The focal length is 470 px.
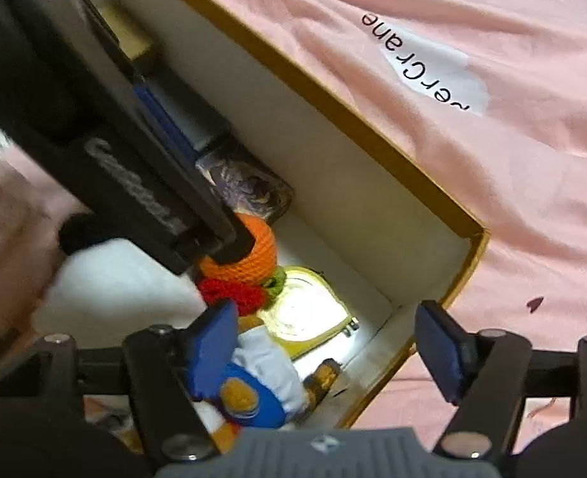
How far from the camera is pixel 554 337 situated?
0.999 feet

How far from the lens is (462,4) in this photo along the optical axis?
43.0cm

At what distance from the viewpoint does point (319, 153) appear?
0.854 ft

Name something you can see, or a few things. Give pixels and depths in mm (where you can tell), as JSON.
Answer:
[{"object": "yellow tape measure", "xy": [308, 308], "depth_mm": 271}, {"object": "white plush", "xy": [115, 296], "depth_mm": 203}, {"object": "ball", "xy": [252, 254]}, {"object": "blue-and-white toy", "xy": [254, 385], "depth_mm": 219}]

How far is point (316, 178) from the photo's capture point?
0.278 m

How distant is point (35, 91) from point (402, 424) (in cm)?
23.3

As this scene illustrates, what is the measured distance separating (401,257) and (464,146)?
5.34 inches

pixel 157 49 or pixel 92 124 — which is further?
pixel 157 49

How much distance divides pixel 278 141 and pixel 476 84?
0.814ft

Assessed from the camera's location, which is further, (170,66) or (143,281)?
(170,66)

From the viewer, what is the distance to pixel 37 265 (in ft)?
0.712

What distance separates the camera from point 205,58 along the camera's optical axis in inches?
10.93

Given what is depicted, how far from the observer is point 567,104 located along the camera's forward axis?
15.70 inches

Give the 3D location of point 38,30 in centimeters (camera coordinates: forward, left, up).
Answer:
(7.4, 4.9, 3.8)

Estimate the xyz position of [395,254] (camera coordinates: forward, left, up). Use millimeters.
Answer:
(268, -58, -9)

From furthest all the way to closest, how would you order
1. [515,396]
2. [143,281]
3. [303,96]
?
[303,96], [143,281], [515,396]

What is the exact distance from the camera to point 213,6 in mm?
242

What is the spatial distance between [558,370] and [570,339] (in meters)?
0.275
